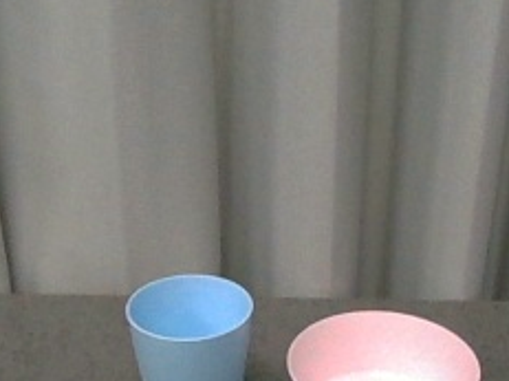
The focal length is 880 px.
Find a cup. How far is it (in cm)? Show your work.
Pixel: (188, 320)
Endpoints: (135, 356), (245, 356)
Span in the image = 245 − 135 = 110 px
Physical span ≈ 6.6 cm
Depth = focal length × physical span ÷ span in the image = 880 × 6.6 ÷ 110 = 52.8 cm
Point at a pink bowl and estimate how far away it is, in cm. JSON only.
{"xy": [384, 379], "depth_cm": 59.4}
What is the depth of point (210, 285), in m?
0.566
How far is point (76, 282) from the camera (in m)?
0.718
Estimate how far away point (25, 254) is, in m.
0.711
